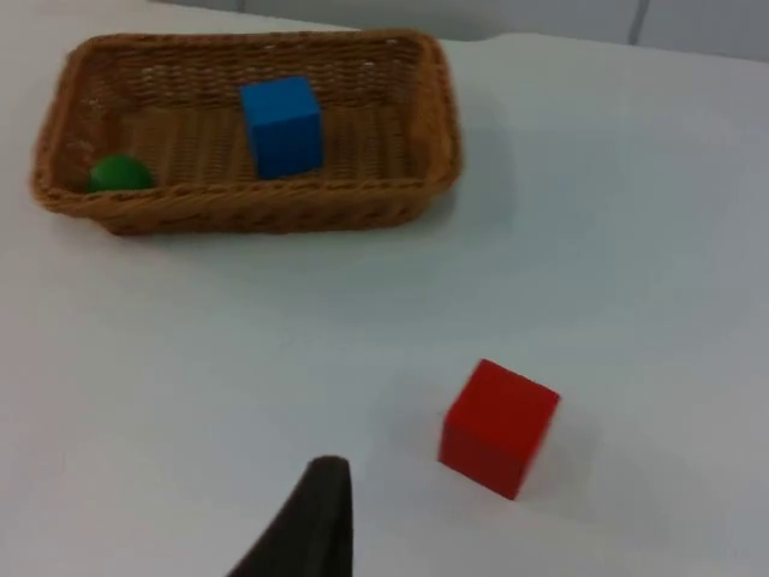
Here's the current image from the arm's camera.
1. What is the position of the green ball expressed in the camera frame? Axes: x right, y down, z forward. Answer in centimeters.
(-18.1, -9.5, 50.5)
